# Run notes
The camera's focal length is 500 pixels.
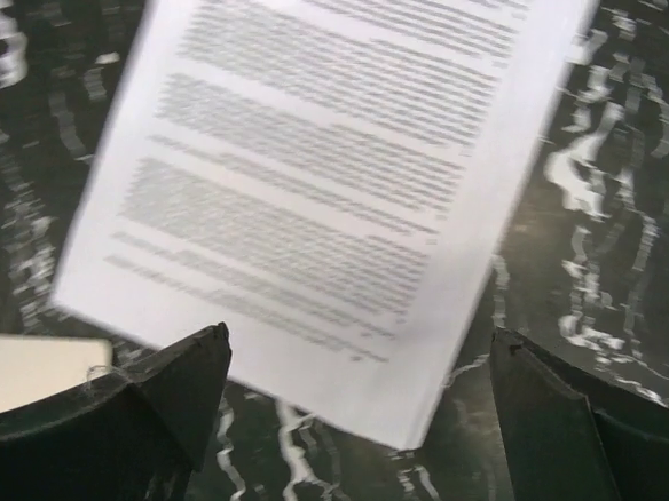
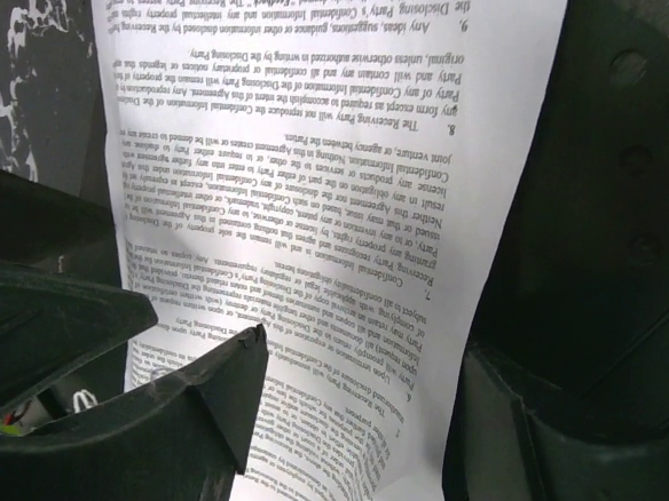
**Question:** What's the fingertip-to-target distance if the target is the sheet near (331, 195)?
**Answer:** 50 mm

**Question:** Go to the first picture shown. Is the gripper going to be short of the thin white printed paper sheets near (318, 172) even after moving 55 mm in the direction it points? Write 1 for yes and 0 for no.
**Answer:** 1

